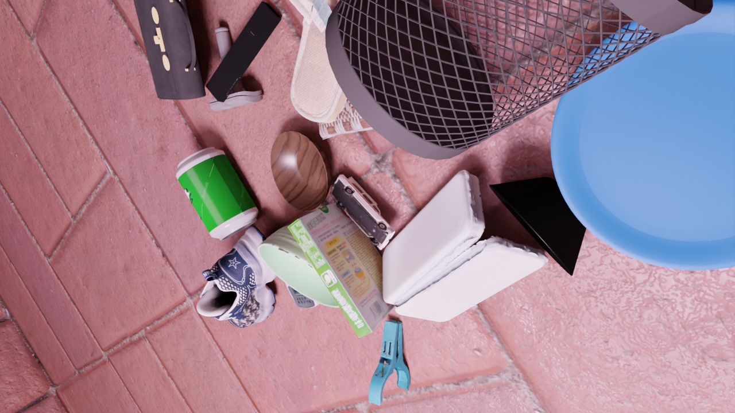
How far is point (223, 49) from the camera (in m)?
0.762
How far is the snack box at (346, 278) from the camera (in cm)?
70.9
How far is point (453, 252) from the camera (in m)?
0.608
